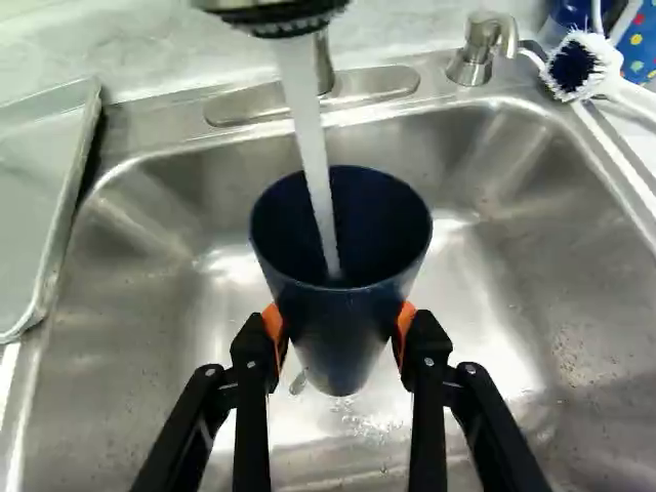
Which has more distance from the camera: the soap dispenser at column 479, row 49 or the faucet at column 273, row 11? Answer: The soap dispenser
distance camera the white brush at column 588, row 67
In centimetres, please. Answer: Approximately 23.3 centimetres
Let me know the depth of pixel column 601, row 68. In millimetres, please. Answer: Approximately 232 millimetres
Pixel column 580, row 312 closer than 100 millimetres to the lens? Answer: No
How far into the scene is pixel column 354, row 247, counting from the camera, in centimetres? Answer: Approximately 16.7 centimetres
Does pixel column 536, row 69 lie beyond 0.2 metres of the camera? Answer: Yes
